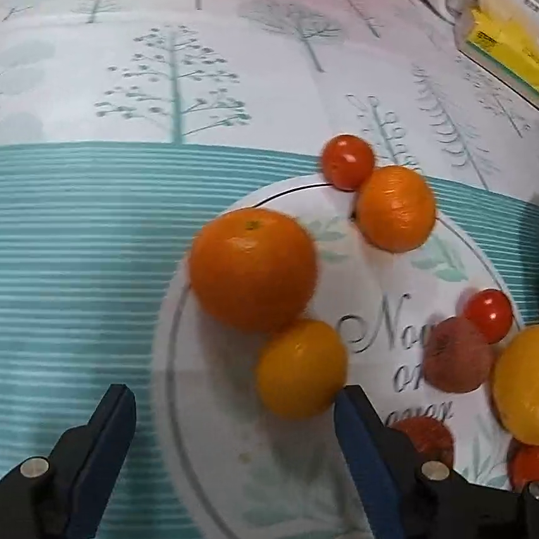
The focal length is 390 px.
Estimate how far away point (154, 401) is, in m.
0.132
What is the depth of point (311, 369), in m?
0.116
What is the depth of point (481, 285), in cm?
18.4
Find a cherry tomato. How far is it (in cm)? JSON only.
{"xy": [346, 161], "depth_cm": 17.1}
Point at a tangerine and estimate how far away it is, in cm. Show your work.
Position in the image: (251, 263)
Opposite edges: (188, 269), (317, 269)
Size in pixels = 317 - 188 = 129 px
True size ≈ 4.2 cm
Depth = focal length * true size / size in pixels = 390 * 4.2 / 129 = 12.7 cm
